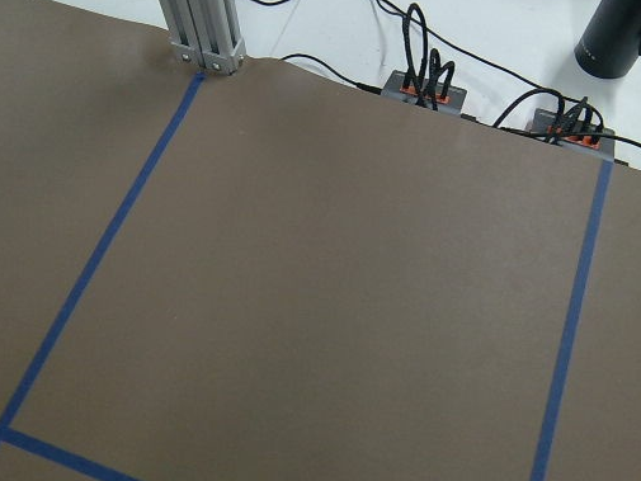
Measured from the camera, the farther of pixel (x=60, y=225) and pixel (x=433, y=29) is pixel (x=433, y=29).
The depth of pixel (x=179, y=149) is 55.4 cm.
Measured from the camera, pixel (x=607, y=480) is 42.8 cm away.
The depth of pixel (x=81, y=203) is 53.2 cm.
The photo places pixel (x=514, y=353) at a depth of 46.8 cm.
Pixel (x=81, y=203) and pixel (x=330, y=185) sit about 22.4 cm from each other.
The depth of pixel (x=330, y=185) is 53.4 cm.
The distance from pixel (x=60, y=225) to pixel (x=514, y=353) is 40.4 cm.
